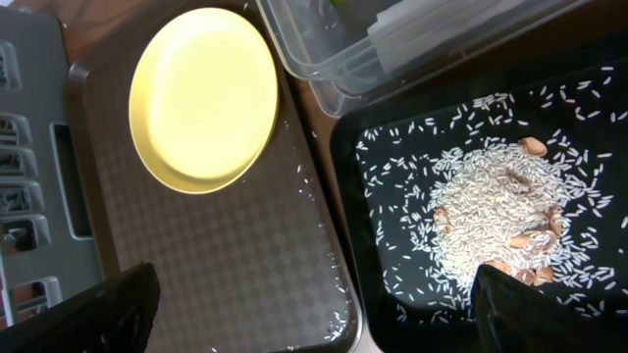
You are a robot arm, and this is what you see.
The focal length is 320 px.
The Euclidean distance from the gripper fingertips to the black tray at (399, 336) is 7.8 inches.
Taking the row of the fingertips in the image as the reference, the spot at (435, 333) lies below it.
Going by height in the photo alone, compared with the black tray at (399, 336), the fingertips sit higher.
